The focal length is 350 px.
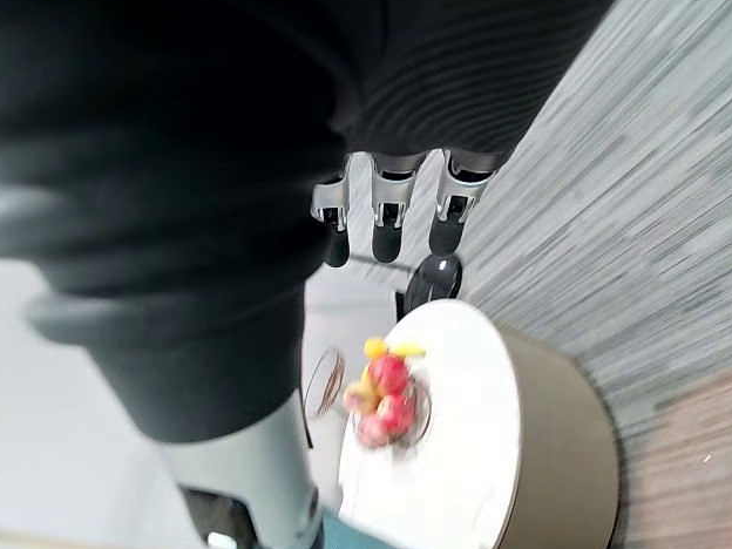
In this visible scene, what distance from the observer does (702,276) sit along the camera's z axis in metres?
0.63

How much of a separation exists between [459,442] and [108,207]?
63.1 cm

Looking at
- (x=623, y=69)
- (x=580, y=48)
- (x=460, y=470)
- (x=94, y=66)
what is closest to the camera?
(x=94, y=66)

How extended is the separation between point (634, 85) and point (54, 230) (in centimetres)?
114.4

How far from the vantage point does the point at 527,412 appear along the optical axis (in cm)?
50.2

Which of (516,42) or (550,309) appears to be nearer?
(516,42)

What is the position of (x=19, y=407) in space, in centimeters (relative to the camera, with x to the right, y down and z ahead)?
(-74.9, 28.8, 73.3)

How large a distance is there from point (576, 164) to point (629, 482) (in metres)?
0.72

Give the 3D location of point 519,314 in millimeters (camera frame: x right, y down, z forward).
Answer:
(391, 104, 917)

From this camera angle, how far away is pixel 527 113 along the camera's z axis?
70mm

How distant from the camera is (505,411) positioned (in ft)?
1.70

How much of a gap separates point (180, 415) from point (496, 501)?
549 millimetres

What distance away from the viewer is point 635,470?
59.3 centimetres

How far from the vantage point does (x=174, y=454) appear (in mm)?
57

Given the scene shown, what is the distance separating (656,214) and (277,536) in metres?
0.91

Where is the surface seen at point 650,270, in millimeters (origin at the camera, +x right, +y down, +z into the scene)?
(556, -7, 706)

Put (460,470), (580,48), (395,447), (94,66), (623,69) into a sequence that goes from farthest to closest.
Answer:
1. (623,69)
2. (395,447)
3. (460,470)
4. (580,48)
5. (94,66)

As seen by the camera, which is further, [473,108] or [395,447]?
[395,447]

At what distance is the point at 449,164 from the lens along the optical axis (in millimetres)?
122

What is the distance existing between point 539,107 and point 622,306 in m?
0.82

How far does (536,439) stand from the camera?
1.622ft

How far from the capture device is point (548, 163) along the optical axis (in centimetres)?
101.3

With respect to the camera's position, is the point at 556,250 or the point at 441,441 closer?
the point at 441,441
